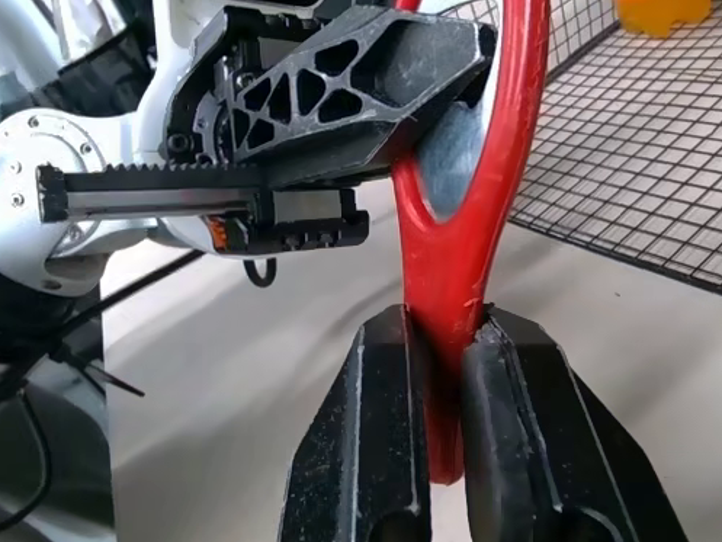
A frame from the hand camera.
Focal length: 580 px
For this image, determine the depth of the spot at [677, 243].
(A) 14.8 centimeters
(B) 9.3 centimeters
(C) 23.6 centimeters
C
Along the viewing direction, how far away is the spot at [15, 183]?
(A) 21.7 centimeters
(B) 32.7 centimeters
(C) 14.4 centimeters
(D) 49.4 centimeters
A
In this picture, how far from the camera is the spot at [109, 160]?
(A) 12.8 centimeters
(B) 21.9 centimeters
B
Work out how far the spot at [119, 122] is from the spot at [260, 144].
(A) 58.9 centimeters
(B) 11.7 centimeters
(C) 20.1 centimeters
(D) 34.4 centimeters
B
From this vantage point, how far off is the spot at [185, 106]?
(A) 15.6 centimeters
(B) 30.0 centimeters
A
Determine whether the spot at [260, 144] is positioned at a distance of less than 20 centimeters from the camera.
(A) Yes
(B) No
A
